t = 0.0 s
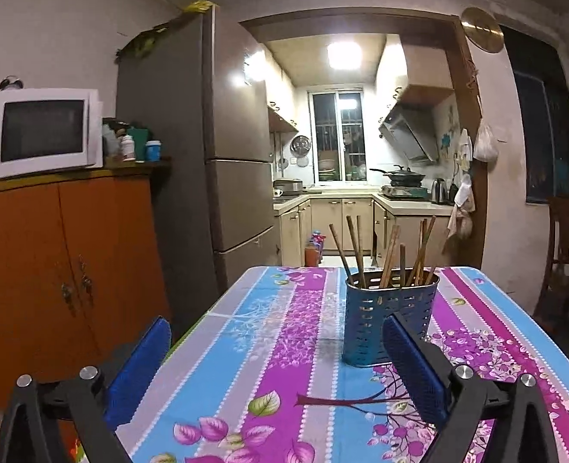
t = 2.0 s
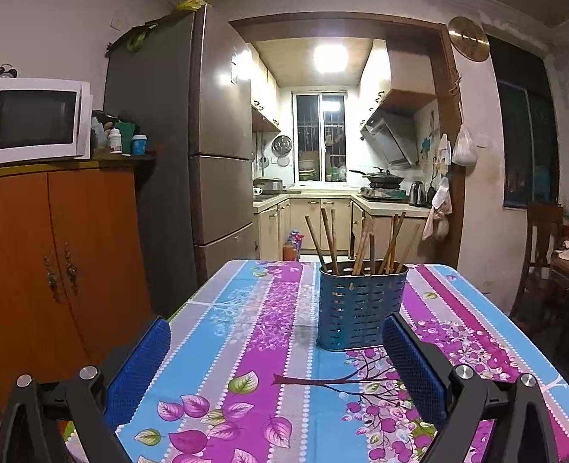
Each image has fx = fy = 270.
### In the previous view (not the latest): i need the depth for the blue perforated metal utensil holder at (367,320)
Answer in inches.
14.2 in

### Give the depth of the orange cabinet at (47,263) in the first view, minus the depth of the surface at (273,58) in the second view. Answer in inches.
-78.7 in

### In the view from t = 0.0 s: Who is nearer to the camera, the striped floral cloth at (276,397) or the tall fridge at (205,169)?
the striped floral cloth

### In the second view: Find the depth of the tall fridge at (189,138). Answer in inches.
36.8 in

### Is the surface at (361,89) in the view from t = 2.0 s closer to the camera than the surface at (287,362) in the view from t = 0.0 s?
no

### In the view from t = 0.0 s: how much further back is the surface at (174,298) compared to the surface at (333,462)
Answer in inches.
35.0 in

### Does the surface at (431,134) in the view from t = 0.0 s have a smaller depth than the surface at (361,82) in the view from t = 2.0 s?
yes

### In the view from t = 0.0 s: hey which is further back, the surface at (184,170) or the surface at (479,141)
the surface at (479,141)

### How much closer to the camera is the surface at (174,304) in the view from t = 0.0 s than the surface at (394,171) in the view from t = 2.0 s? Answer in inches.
73.1 in

